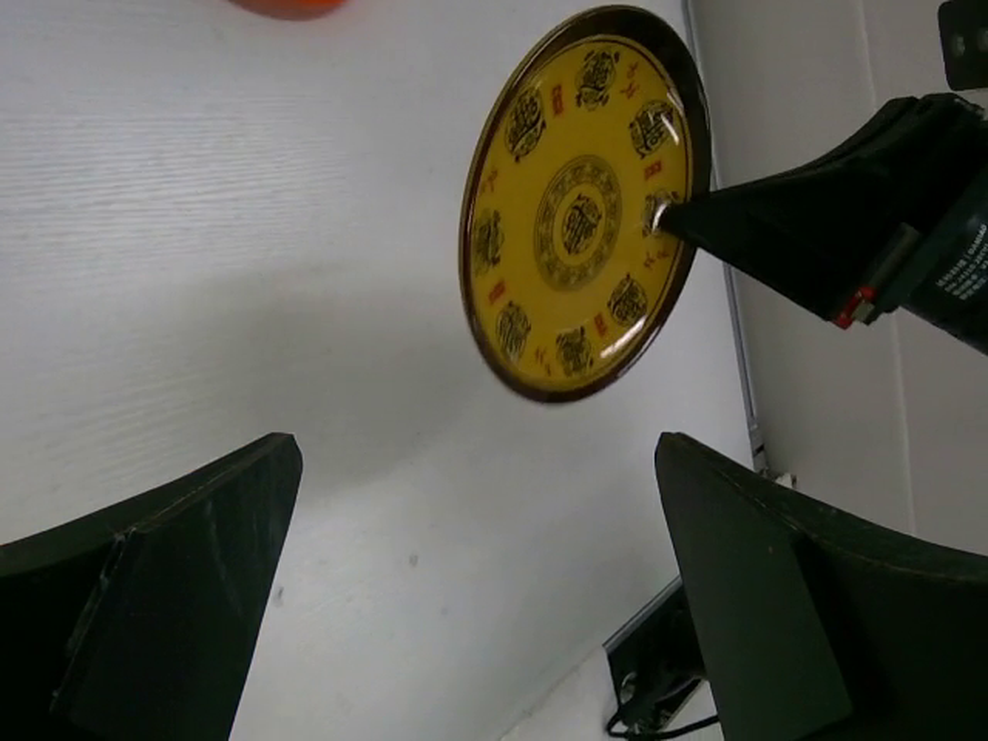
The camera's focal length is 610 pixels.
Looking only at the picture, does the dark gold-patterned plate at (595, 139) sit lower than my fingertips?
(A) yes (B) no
B
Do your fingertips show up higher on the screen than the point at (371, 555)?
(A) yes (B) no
A
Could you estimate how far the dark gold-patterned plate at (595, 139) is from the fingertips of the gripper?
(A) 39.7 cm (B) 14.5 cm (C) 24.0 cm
B
